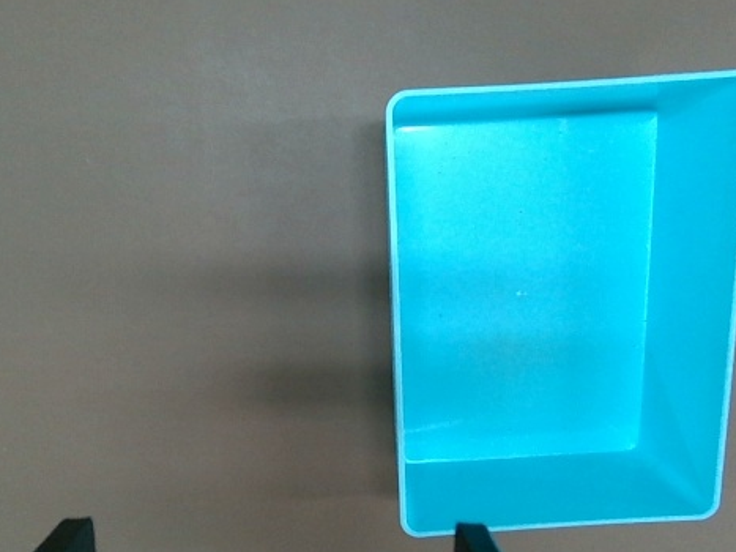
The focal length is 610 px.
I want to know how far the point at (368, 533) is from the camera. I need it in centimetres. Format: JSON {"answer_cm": 55.4}
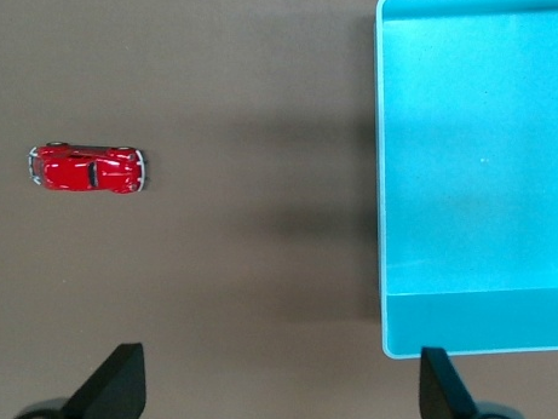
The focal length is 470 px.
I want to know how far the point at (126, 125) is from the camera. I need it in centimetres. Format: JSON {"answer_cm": 48.8}
